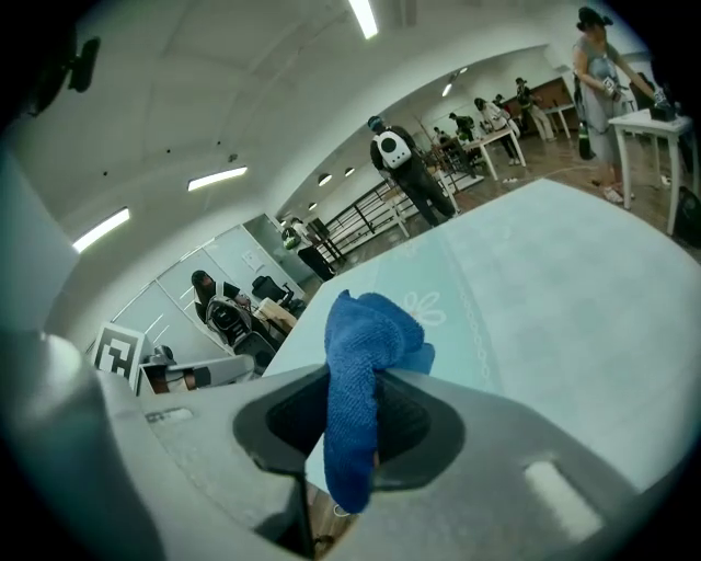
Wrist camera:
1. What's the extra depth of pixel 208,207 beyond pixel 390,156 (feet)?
Looks like 3.5 feet.
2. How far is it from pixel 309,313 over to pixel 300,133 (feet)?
Around 12.6 feet.
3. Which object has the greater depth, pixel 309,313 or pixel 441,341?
Pixel 309,313 lies farther out.
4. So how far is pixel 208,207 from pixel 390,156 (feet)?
Looks like 11.7 feet.
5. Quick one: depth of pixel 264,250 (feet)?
11.1 feet.
